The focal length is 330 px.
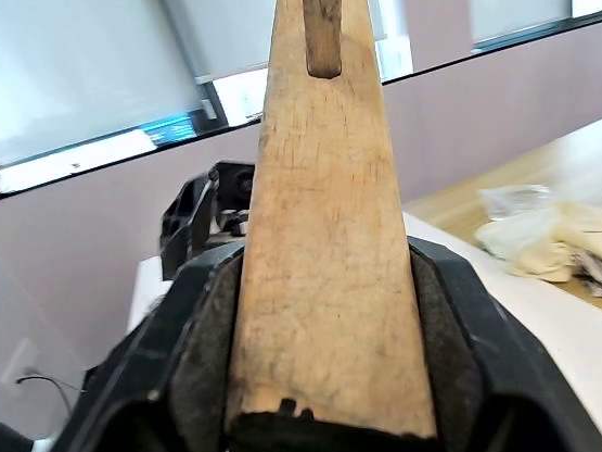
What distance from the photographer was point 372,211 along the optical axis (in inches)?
3.29

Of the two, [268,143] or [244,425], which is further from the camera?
[268,143]

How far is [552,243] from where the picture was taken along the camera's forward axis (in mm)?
522

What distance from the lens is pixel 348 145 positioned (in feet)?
0.31

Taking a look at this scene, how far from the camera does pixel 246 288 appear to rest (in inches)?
2.94

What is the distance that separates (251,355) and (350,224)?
38 mm

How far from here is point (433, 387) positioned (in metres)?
0.06

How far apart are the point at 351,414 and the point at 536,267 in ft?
1.98

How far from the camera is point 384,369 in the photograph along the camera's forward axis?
64 millimetres

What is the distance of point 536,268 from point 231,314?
2.016 ft

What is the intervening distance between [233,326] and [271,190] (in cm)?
3.6

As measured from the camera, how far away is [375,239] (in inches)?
3.12

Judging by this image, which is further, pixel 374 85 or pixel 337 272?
pixel 374 85

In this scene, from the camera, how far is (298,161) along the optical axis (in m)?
0.09

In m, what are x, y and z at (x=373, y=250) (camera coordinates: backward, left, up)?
(-0.078, -0.018, -0.006)

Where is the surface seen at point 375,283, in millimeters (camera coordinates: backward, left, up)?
(-74, -17, -13)

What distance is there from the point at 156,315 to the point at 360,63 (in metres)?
0.10

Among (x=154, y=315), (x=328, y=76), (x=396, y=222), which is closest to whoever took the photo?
(x=154, y=315)

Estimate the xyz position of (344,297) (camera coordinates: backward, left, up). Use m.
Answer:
(-0.073, -0.010, -0.016)

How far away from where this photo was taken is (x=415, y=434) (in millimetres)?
58

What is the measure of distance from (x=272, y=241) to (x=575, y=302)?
0.59 m

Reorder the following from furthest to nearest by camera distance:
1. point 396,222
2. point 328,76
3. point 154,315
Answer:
1. point 328,76
2. point 396,222
3. point 154,315

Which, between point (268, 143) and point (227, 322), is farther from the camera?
point (268, 143)
